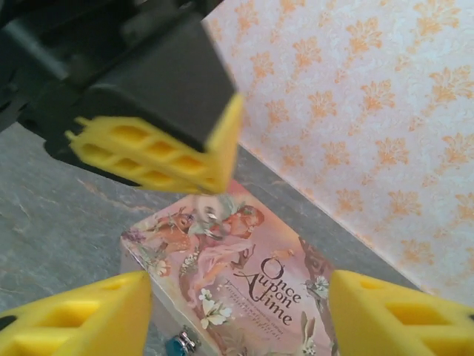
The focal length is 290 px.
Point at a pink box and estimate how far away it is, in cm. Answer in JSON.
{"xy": [229, 297], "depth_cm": 28.6}
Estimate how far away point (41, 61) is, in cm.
6.9
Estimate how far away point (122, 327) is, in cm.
7.3
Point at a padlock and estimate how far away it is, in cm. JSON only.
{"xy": [178, 345], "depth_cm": 27.3}
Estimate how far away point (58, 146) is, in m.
0.10
